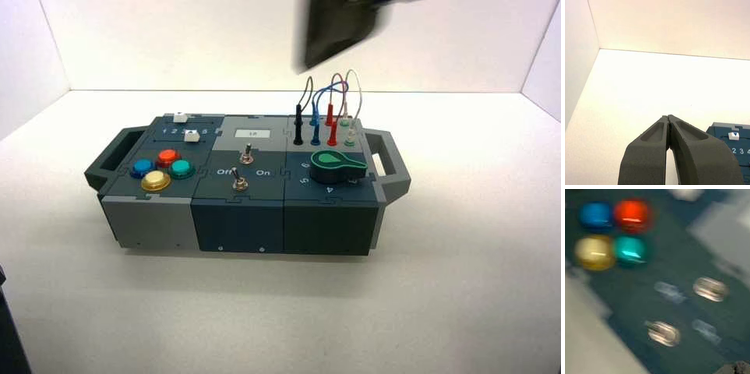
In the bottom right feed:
What's the distance from my viewpoint to pixel [583, 367]? Reply in plain English. Looks like 39.6cm.
Kindly provide the distance between pixel [672, 200] and the blue button near [595, 214]. Reply in plain English. They're about 7.0cm apart.
how about the blue button near [595, 214], is it farther than 70cm from the camera No.
depth from camera for pixel [669, 253]
Reply in plain English. I'd estimate 30.6cm.
For this image, determine the depth of pixel [640, 317]. Reply in plain English. Around 30.1cm.
What's the camera's distance to pixel [709, 291]? Reply in plain English. Estimated at 28.6cm.
